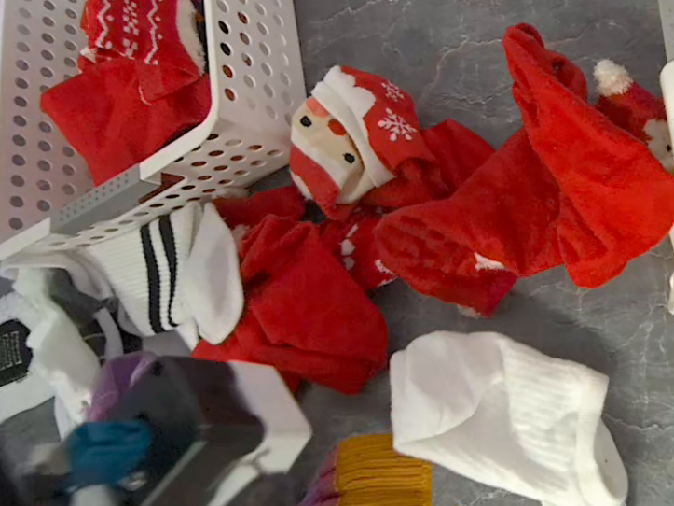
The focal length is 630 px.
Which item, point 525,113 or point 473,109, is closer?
point 525,113

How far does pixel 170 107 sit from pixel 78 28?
0.172m

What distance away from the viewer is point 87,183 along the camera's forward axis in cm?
55.1

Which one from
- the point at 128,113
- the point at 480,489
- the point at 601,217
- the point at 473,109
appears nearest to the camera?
the point at 601,217

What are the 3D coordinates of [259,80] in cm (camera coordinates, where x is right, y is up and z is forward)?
(-4.5, 10.3, 42.7)

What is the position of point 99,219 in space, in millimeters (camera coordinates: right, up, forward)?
(-136, 23, 463)

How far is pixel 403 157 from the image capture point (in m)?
0.344

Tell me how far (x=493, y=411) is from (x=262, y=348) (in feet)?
0.492

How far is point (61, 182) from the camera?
0.539 m

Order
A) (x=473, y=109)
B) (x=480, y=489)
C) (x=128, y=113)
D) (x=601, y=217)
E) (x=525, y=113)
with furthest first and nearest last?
(x=128, y=113), (x=473, y=109), (x=480, y=489), (x=525, y=113), (x=601, y=217)

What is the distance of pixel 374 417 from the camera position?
1.258ft

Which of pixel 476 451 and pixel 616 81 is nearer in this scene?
pixel 616 81

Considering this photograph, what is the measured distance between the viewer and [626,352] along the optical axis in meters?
0.288

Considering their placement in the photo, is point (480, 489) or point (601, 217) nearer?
point (601, 217)

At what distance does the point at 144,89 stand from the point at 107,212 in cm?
7.4

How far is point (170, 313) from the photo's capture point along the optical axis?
0.482 meters

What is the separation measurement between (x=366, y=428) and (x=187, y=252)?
0.545ft

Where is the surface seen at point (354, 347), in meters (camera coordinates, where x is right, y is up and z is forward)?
(0.014, -0.048, 0.375)

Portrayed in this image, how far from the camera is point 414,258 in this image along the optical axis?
13.19 inches

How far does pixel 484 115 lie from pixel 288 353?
167mm

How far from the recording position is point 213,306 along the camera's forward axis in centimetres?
41.9

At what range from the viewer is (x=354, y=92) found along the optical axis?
1.218 feet

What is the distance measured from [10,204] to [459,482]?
1.144ft
